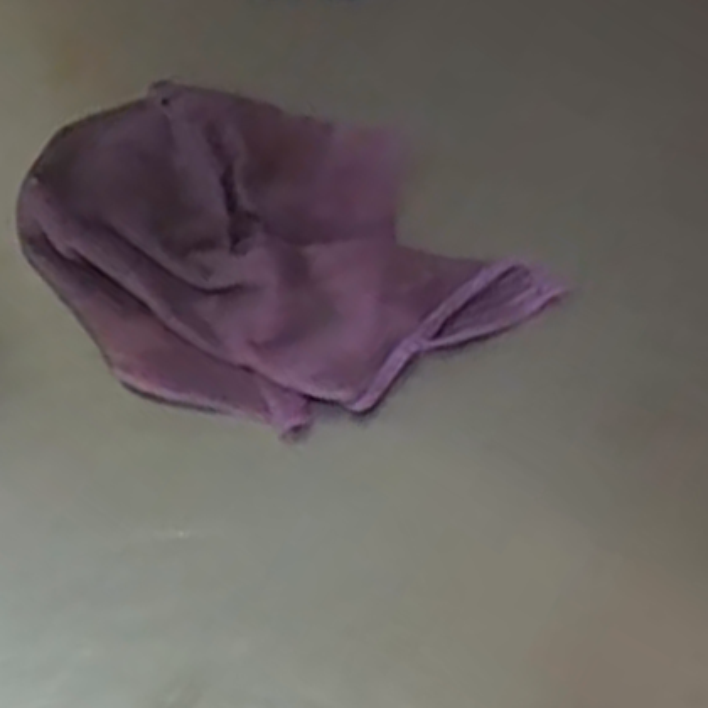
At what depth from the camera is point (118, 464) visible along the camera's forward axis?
26.61 inches

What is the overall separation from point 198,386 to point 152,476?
5.9 centimetres

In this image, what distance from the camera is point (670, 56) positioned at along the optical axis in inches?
56.78

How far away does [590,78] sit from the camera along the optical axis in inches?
59.36

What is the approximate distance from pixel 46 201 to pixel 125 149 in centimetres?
5.6

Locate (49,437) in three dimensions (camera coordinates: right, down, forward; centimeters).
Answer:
(-16.4, 4.5, 68.5)

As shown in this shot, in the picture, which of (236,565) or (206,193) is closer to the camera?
(236,565)

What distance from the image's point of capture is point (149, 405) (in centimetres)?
70.3

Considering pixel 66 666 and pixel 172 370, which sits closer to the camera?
pixel 66 666

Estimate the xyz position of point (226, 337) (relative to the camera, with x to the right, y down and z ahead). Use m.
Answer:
(-0.071, -0.009, 0.711)

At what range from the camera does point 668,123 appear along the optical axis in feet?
4.981

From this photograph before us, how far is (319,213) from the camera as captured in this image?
2.457 ft

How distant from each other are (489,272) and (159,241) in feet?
0.628

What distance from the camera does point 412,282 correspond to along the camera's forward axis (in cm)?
73.1

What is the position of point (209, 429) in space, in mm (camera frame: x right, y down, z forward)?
(-79, 41, 695)

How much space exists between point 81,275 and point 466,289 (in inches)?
8.69

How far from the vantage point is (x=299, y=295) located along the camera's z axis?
0.722 m

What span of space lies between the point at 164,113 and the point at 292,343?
16.2cm

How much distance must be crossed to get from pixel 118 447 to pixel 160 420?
0.028 m

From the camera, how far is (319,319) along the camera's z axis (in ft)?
2.349
